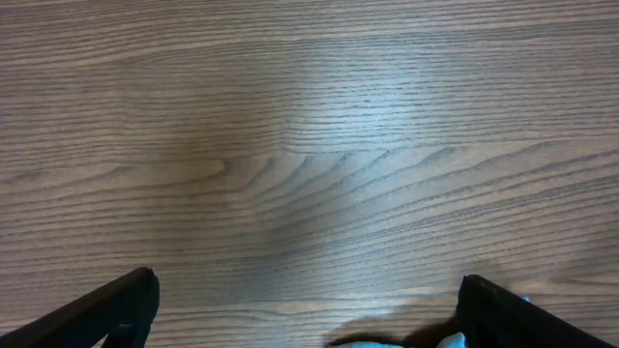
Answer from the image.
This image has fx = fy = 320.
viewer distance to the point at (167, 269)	259 mm
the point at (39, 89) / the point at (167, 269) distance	172 mm
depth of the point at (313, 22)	240 mm
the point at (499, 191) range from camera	260 mm
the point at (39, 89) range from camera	240 mm
